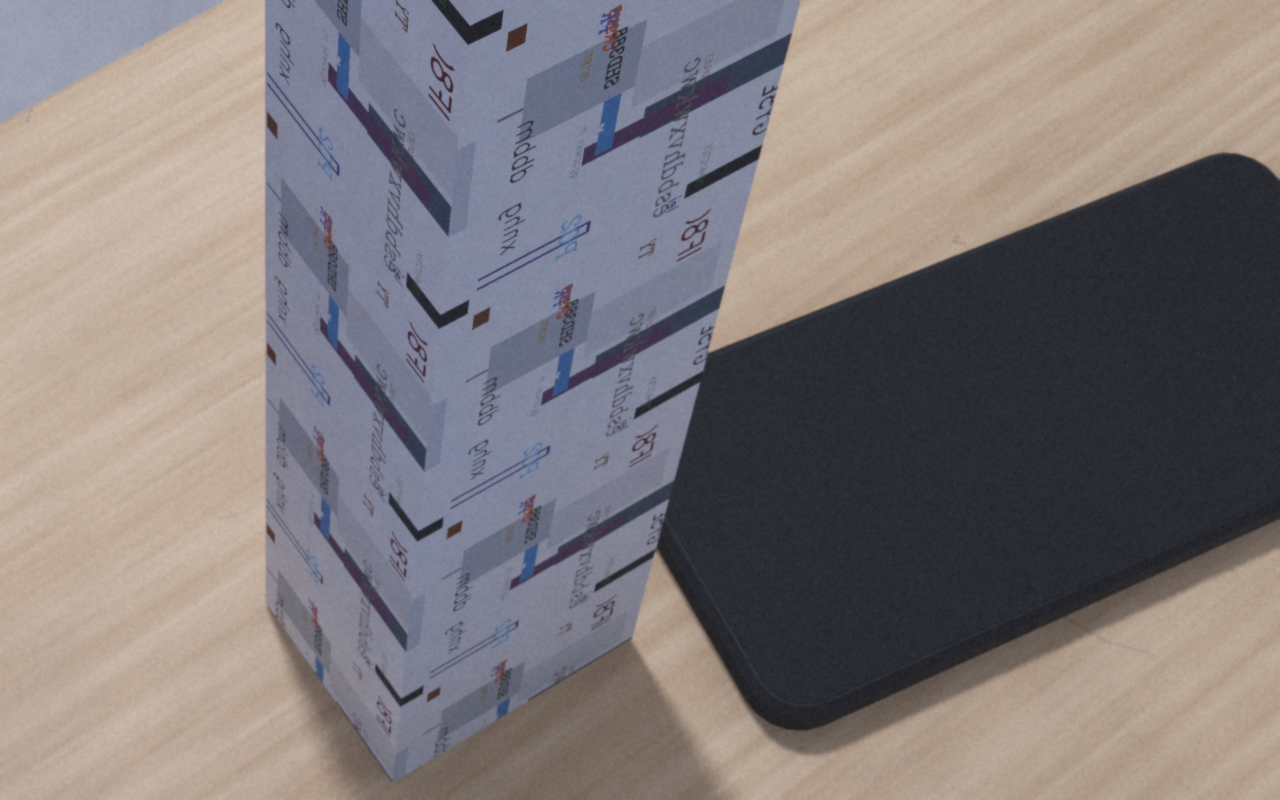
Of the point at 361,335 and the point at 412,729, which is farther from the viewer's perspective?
the point at 412,729

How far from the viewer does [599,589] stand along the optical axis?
0.440 m

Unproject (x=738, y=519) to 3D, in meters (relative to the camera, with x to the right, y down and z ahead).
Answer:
(0.017, 0.021, 0.476)

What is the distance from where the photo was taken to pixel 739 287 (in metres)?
0.511

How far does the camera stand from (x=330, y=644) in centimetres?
44.3

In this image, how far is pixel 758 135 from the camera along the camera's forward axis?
344 mm

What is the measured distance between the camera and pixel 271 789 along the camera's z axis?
449mm

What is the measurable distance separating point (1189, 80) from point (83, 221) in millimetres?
222

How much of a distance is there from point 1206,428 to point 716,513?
0.308ft

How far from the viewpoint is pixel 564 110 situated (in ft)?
1.007

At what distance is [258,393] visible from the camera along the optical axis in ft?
1.598

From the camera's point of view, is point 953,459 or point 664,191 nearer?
point 664,191

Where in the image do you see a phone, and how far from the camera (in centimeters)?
(985,443), 49.0 centimeters

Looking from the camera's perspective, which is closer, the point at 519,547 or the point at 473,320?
the point at 473,320

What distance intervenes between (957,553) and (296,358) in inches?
5.66

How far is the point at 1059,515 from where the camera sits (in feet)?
1.588

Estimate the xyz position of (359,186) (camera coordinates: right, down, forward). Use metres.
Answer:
(-0.034, -0.026, 0.330)

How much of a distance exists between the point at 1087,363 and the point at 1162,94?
7.5 centimetres
